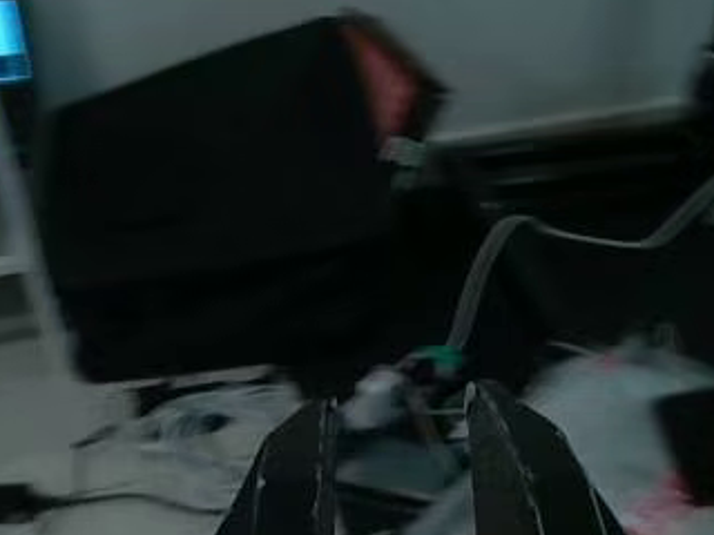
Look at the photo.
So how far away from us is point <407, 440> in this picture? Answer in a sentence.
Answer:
The camera sees point <407, 440> at a depth of 107.0 cm.
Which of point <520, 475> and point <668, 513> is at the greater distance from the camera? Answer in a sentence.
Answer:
Of the two, point <520, 475> and point <668, 513>, the farther is point <668, 513>.
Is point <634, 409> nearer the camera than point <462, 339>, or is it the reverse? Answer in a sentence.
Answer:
Comparing how far point <634, 409> and point <462, 339> are from the camera, the nearer is point <634, 409>.
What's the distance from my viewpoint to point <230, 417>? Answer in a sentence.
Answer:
The distance between the lens and point <230, 417> is 112.8 cm.
